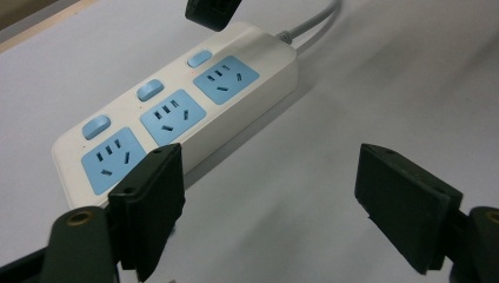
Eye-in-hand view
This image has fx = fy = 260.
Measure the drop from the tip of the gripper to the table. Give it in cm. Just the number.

4.1

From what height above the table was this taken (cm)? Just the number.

13.9

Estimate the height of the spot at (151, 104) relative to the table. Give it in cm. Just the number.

2.8

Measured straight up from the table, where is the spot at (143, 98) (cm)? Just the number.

3.0

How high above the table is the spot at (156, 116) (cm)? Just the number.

2.9

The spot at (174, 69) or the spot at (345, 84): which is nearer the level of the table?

spot at (345, 84)

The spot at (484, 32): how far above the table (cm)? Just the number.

0.0

